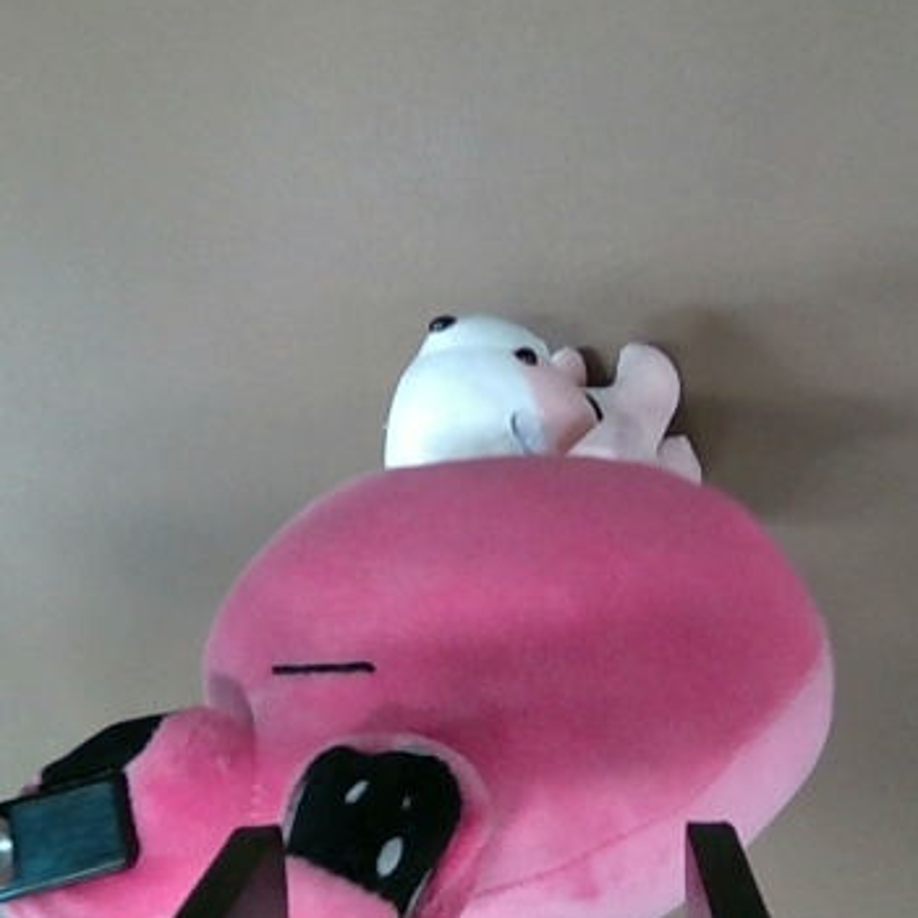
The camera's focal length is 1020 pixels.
Prompt: Distance, please: fingertips to the toy near (487, 673). [cm] Just the number.
Response: 4.5

